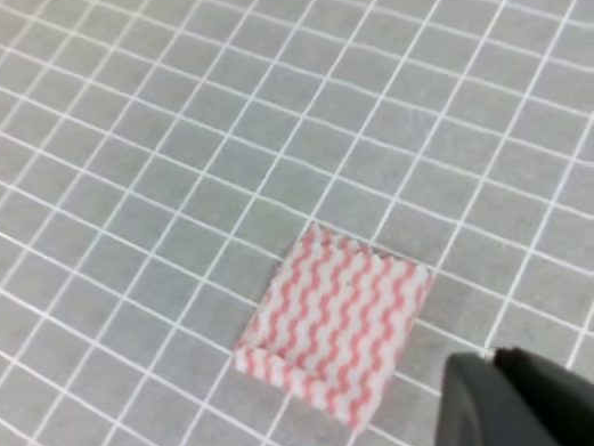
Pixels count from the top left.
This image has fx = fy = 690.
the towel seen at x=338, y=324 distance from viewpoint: 466 mm
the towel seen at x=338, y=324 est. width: 99 mm
